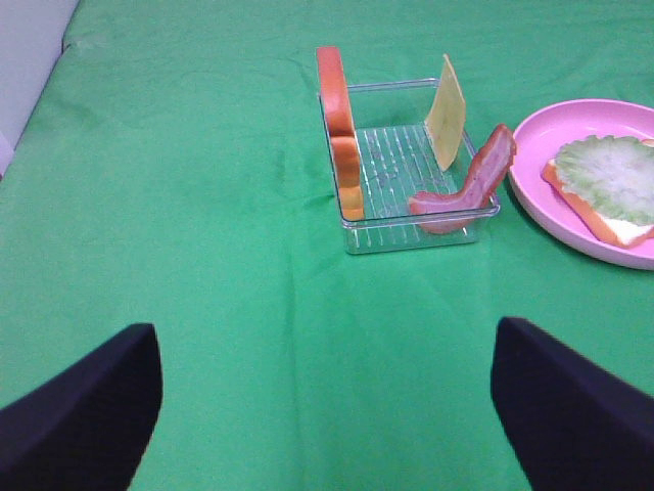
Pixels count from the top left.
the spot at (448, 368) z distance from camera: 14.8 inches
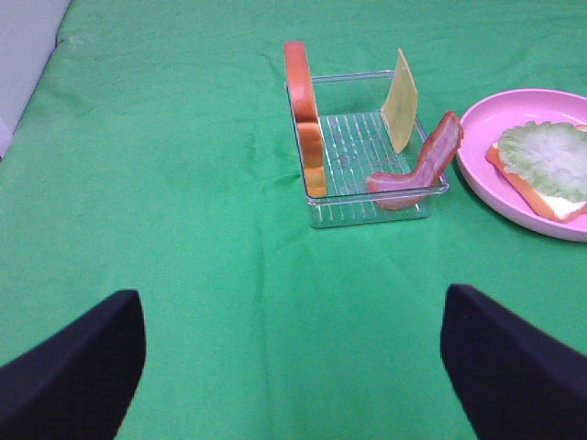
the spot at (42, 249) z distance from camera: 17.0 inches
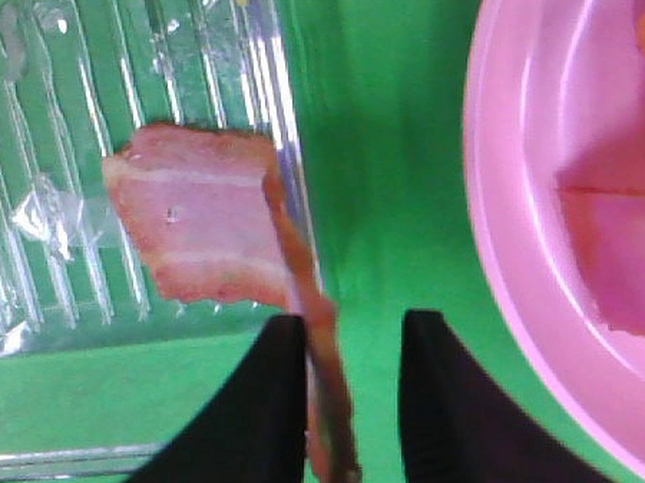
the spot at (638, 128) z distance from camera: 6.5 inches
